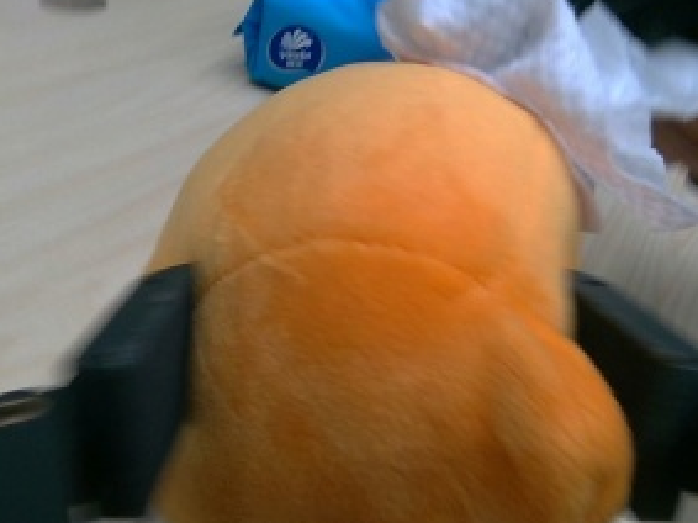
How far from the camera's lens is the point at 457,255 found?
7.4 centimetres

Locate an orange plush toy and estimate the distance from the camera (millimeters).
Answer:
(388, 289), 72 millimeters

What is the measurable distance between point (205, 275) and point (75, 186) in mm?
197

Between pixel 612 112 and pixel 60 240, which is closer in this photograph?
pixel 612 112

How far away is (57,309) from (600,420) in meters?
0.187

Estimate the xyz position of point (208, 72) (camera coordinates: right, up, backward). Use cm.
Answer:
(-9.4, 12.6, -35.3)

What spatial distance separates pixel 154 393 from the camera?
2.61 inches

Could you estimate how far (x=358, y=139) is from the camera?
0.083 metres

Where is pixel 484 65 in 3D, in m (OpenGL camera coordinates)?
(0.029, 0.043, -0.119)

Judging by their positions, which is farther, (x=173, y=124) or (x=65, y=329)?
(x=173, y=124)

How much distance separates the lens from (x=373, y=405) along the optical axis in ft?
0.223

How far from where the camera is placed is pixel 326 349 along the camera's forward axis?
0.071m

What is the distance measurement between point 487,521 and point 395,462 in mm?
13

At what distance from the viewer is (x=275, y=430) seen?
0.072m

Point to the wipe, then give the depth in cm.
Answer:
[536,53], 11.3 cm

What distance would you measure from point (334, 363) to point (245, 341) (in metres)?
0.014

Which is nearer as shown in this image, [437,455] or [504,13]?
[437,455]

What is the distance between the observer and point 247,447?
7.3 centimetres

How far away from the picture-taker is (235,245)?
0.263 ft
